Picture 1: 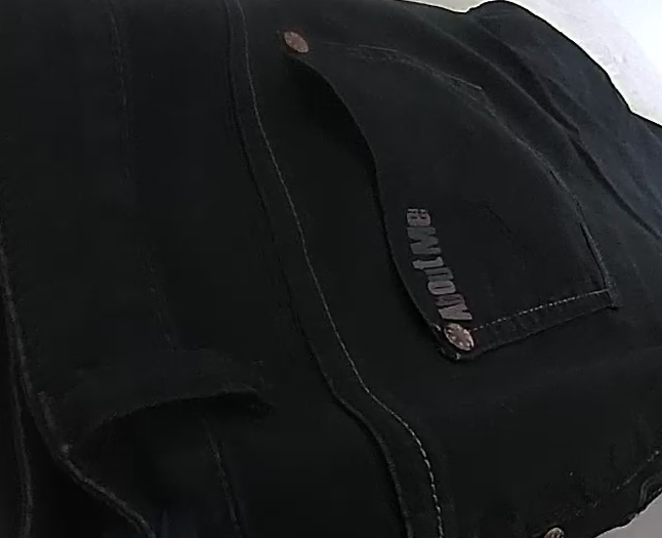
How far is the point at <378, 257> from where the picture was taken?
18.1 cm.
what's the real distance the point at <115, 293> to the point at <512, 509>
11.7 cm.
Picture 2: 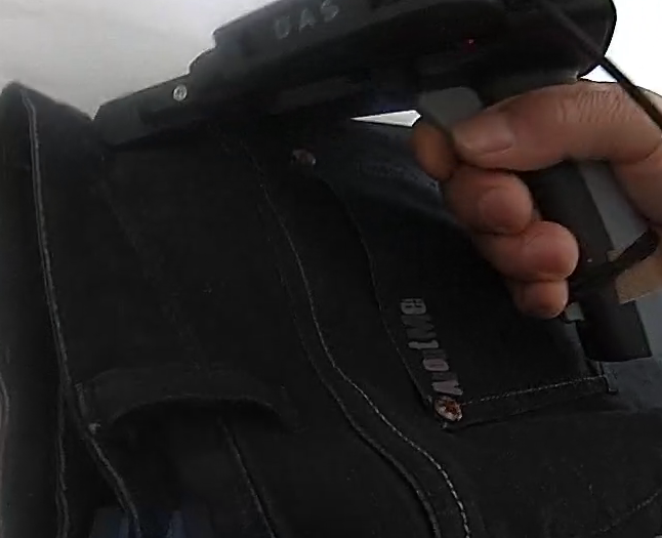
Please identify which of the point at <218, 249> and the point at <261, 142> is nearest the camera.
The point at <218, 249>.
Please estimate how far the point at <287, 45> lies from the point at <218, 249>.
6.0 cm.
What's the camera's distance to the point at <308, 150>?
21.3 cm.
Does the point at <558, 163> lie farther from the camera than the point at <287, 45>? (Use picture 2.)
Yes.
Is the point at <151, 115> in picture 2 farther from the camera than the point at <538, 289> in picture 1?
No.
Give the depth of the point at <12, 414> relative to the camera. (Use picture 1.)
10.4 cm.
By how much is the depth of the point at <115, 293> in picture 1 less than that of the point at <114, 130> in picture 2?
5.9 cm.
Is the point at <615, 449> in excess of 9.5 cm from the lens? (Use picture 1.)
Yes.
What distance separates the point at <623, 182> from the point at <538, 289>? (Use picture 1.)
17.7 cm.
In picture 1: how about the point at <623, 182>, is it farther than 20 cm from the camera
Yes.
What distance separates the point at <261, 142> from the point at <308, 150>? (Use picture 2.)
1.7 cm.
